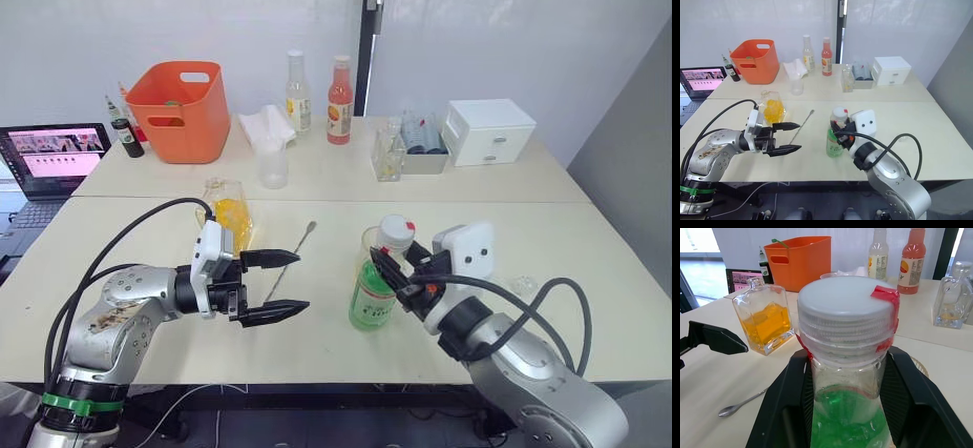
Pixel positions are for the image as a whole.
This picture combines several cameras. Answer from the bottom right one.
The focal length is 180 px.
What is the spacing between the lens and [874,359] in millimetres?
67

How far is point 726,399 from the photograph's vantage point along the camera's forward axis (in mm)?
275

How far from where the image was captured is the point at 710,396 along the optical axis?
0.921 ft

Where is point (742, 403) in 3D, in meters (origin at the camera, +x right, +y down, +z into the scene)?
(-0.126, 0.098, 0.263)

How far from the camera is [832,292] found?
69mm

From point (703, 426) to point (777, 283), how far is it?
0.516m

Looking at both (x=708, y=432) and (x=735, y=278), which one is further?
(x=735, y=278)

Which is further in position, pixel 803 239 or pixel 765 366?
pixel 803 239

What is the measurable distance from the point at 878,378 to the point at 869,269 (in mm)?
592

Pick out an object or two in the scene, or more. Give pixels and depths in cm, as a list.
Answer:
- cap (848, 308): 5.8 cm

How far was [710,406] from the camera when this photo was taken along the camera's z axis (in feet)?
0.868

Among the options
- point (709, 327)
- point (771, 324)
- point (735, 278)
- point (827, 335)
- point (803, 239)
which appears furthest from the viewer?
point (735, 278)

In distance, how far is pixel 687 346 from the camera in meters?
0.200

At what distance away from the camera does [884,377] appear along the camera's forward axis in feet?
0.255

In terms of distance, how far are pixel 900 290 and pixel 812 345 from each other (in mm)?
564

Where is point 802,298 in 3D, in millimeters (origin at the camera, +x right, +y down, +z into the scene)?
(-9, -14, 65)

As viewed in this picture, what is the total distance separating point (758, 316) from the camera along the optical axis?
0.322 metres

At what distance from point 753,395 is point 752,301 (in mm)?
161
